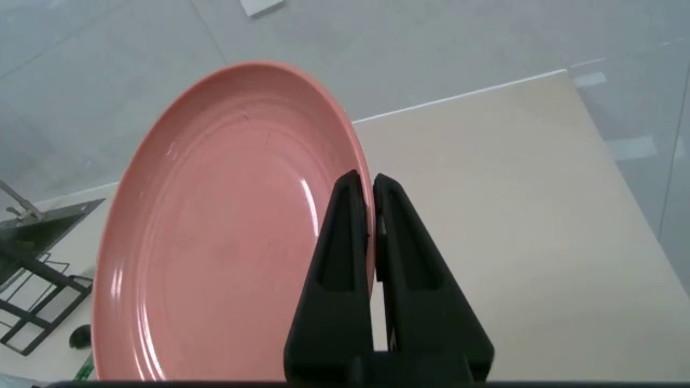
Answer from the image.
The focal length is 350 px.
Question: Report the depth value at the spot at 59,124.
Answer: Close to 105.6 cm.

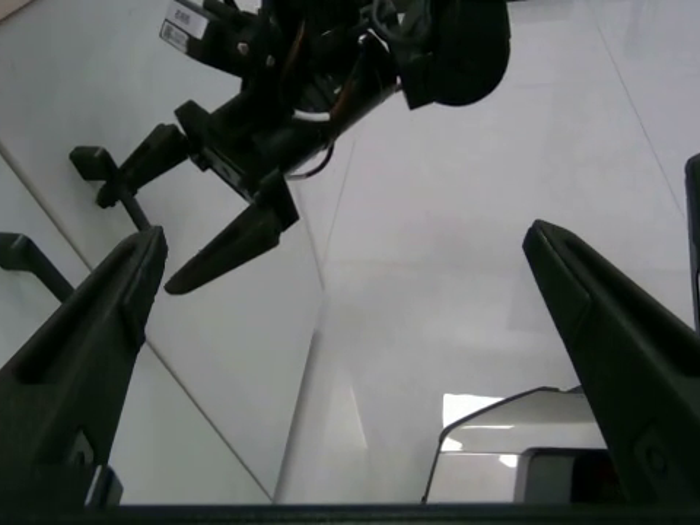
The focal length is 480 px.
Question: Report the depth value at the spot at 633,330.
Answer: Close to 10.0 cm.

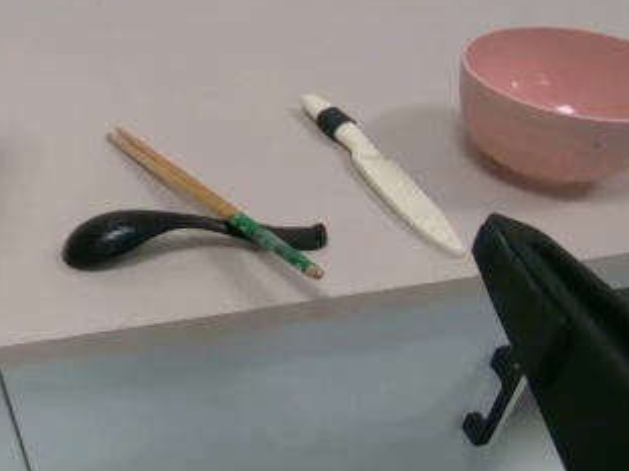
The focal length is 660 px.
Question: Report the depth value at the spot at 207,433.
Answer: Close to 46.5 cm.

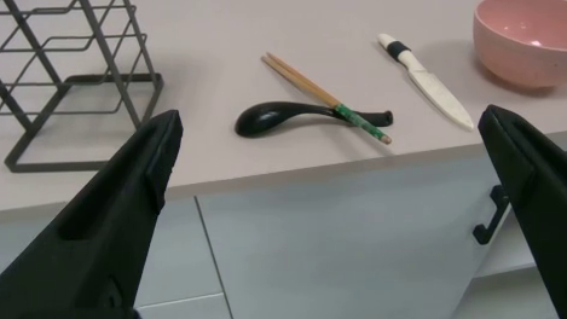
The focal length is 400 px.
Question: Report the depth value at the spot at 231,267.
Answer: Close to 49.9 cm.

